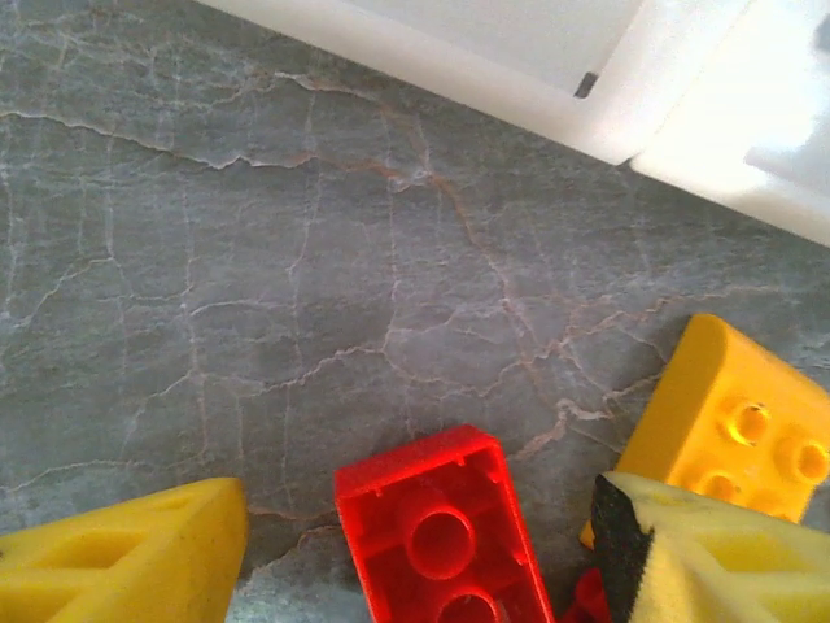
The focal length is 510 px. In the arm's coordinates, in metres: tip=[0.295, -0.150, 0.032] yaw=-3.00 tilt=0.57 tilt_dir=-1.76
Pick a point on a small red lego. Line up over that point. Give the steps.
Small red lego: at (431, 515)
Going straight down, the gripper lands at: (415, 501)
Gap right in the picture ~ 0.003 m
Gap up in the picture ~ -0.002 m
Picture right, in the arm's axes = (cos(yaw), sin(yaw)) = (cos(-3.00), sin(-3.00)) = (-0.990, -0.141)
Picture up, in the arm's axes = (-sin(yaw), cos(yaw)) = (0.141, -0.990)
Move = gap right * picture right + gap up * picture up = 0.003 * (-0.990, -0.141) + (-0.002) * (0.141, -0.990) = (-0.003, 0.002) m
Goal = tip + move = (0.295, -0.150) + (-0.003, 0.002) = (0.292, -0.148) m
Distance to move = sqrt((-0.003)**2 + 0.002**2) = 0.004 m
Already lined up (within 0.02 m)? 0.004 < 0.02, so yes
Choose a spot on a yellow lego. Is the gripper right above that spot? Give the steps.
Yellow lego: at (733, 428)
Going straight down, the gripper lands at: (415, 501)
Gap right in the picture ~ 0.066 m
Gap up in the picture ~ 0.011 m
Picture right, in the arm's axes = (cos(yaw), sin(yaw)) = (cos(-3.00), sin(-3.00)) = (-0.990, -0.141)
Picture up, in the arm's axes = (-sin(yaw), cos(yaw)) = (0.141, -0.990)
Move = gap right * picture right + gap up * picture up = 0.066 * (-0.990, -0.141) + 0.011 * (0.141, -0.990) = (-0.064, -0.020) m
Goal = tip + move = (0.295, -0.150) + (-0.064, -0.020) = (0.231, -0.170) m
Distance to move = sqrt((-0.064)**2 + (-0.020)**2) = 0.067 m
Lined up (within 0.02 m)? 0.067 >= 0.02, so no
